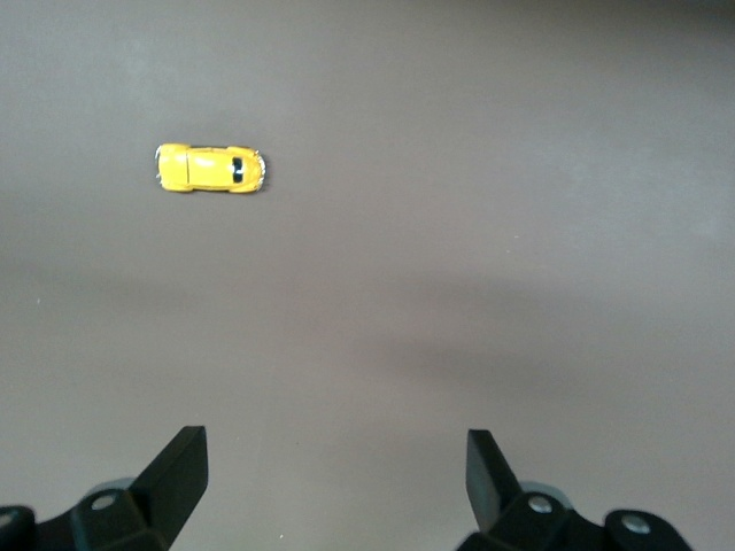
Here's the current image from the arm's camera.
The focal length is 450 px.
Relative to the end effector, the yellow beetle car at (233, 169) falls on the left.
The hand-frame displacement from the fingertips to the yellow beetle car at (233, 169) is 12.4 cm left, 13.5 cm up and 30.1 cm forward.
